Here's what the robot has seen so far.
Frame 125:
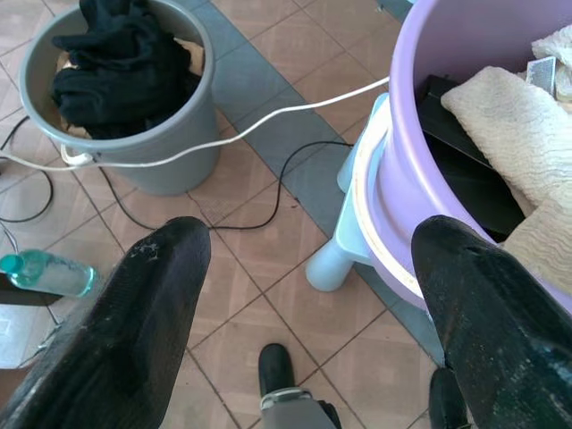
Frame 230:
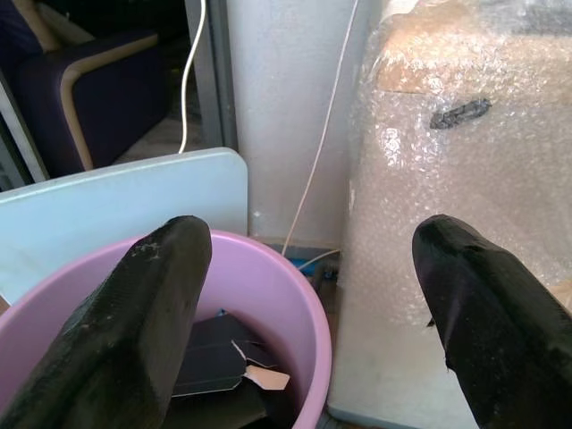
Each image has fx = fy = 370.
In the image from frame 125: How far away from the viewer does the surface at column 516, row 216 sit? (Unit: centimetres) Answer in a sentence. In camera coordinates, the surface at column 516, row 216 has a depth of 30.7 centimeters.
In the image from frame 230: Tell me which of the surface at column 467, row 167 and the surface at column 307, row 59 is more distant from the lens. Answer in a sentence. Of the surface at column 467, row 167 and the surface at column 307, row 59, the one with the larger depth is the surface at column 307, row 59.
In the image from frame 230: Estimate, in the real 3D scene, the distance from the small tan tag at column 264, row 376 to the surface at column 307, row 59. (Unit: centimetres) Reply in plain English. Straight-line distance, the small tan tag at column 264, row 376 to the surface at column 307, row 59: 70.0 centimeters.
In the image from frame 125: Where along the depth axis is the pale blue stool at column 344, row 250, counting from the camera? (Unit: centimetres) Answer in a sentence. The camera sees the pale blue stool at column 344, row 250 at a depth of 52.9 centimeters.
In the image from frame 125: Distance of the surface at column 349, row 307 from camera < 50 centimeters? No
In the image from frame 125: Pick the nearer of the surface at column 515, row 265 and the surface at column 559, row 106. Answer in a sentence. Of the surface at column 515, row 265 and the surface at column 559, row 106, the shallower in depth is the surface at column 515, row 265.
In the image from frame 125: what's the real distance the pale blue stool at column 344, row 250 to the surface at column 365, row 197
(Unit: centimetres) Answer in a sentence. The straight-line distance between the pale blue stool at column 344, row 250 and the surface at column 365, row 197 is 20.8 centimeters.
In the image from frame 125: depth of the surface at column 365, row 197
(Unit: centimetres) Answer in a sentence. The surface at column 365, row 197 is at a depth of 33.3 centimeters.
